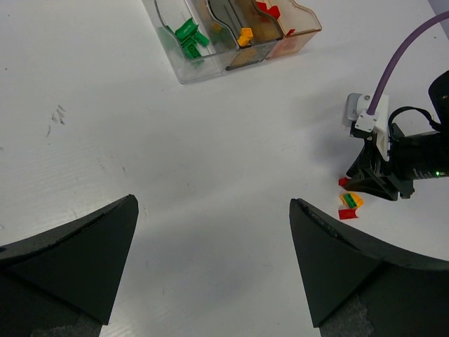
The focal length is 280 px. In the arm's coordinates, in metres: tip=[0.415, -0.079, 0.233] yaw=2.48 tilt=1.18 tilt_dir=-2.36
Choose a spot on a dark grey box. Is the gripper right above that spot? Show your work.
Dark grey box: at (242, 58)
Going straight down, the gripper lands at: (167, 229)
Offset right in the picture ≈ 0.090 m
Offset up in the picture ≈ 0.252 m
Picture right, in the arm's axes = (cos(yaw), sin(yaw)) = (cos(2.48), sin(2.48)) = (-0.789, 0.614)
Picture up, in the arm's axes = (-sin(yaw), cos(yaw)) = (-0.614, -0.789)
Move = offset right · picture right + offset up · picture up = 0.090 · (-0.789, 0.614) + 0.252 · (-0.614, -0.789) = (-0.226, -0.144) m
Target = tip + move = (0.415, -0.079) + (-0.226, -0.144) = (0.189, -0.223) m
Length of the move = √((-0.226)² + (-0.144)²) = 0.268 m
Lined up (within 0.02 m)? 0.268 ≥ 0.02, so no
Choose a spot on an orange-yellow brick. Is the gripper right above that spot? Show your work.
Orange-yellow brick: at (246, 34)
Going straight down, the gripper lands at: (167, 229)
Offset right in the picture ≈ 0.104 m
Offset up in the picture ≈ 0.318 m
Picture right, in the arm's axes = (cos(yaw), sin(yaw)) = (cos(2.48), sin(2.48)) = (-0.789, 0.614)
Picture up, in the arm's axes = (-sin(yaw), cos(yaw)) = (-0.614, -0.789)
Move = offset right · picture right + offset up · picture up = 0.104 · (-0.789, 0.614) + 0.318 · (-0.614, -0.789) = (-0.277, -0.187) m
Target = tip + move = (0.415, -0.079) + (-0.277, -0.187) = (0.138, -0.266) m
Length of the move = √((-0.277)² + (-0.187)²) = 0.334 m
Lined up (within 0.02 m)? 0.334 ≥ 0.02, so no
